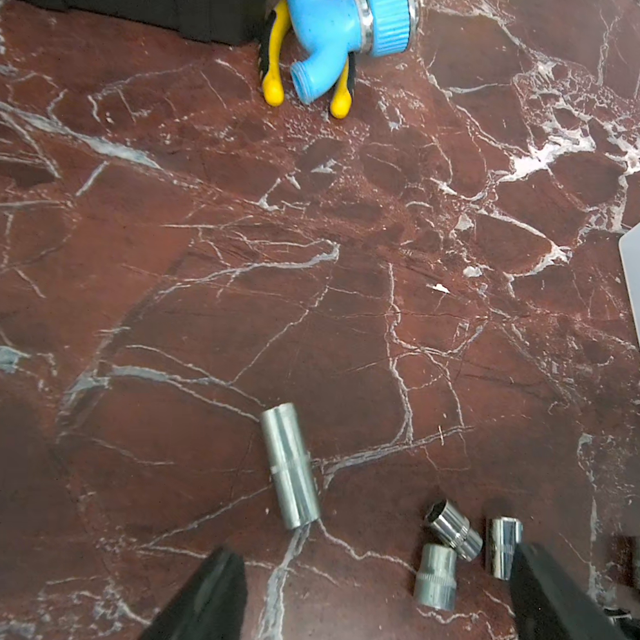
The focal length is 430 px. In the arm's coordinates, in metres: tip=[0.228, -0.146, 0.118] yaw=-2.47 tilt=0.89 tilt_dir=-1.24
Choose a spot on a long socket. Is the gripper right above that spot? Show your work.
Long socket: at (290, 468)
Where the gripper would land: (288, 528)
Offset right in the picture ≈ -0.001 m
Offset up in the picture ≈ 0.023 m
Picture right, in the arm's axes = (cos(yaw), sin(yaw)) = (cos(-2.47), sin(-2.47)) = (-0.783, -0.622)
Picture up, in the arm's axes = (-sin(yaw), cos(yaw)) = (0.622, -0.783)
Move = offset right × picture right + offset up × picture up = -0.001 × (-0.783, -0.622) + 0.023 × (0.622, -0.783) = (0.015, -0.017) m
Goal = tip + move = (0.228, -0.146) + (0.015, -0.017) = (0.243, -0.163) m
Distance to move = √(0.015² + (-0.017)²) = 0.023 m
Lined up (within 0.02 m)? 0.023 ≥ 0.02, so no
